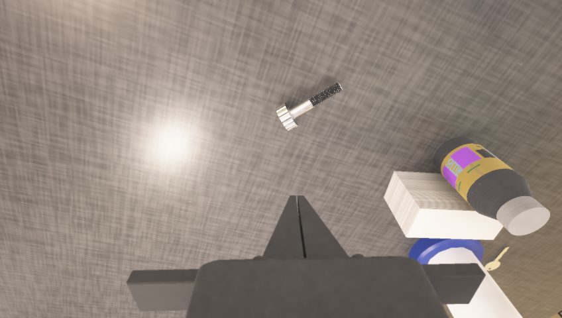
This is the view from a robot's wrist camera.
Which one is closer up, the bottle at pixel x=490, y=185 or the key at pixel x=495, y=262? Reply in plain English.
Should be the bottle.
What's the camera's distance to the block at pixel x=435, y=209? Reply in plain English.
Roughly 25.3 centimeters.
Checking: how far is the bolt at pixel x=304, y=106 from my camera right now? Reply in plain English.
Around 23.7 centimeters.
